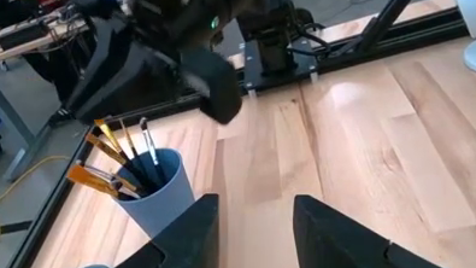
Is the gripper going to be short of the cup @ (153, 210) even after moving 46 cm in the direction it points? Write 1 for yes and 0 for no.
0
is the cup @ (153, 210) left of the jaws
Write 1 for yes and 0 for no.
1
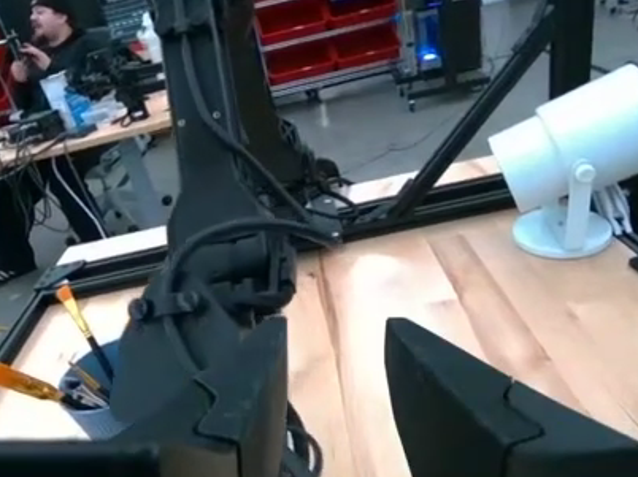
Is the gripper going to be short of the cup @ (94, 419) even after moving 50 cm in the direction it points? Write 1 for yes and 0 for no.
0
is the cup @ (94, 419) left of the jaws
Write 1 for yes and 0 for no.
1
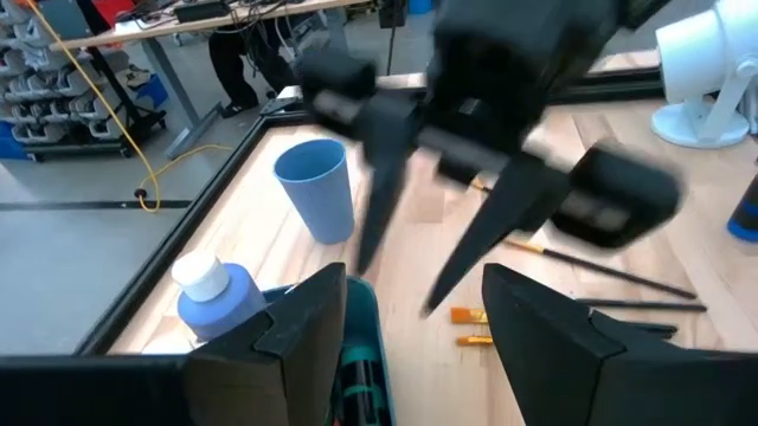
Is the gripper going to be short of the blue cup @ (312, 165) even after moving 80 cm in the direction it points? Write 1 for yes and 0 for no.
0
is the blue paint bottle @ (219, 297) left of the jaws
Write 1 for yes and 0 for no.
1
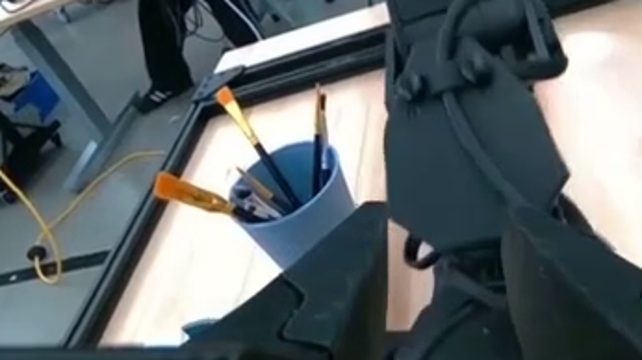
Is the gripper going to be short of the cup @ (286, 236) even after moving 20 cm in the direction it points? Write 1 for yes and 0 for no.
1
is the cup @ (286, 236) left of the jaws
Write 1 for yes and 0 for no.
1
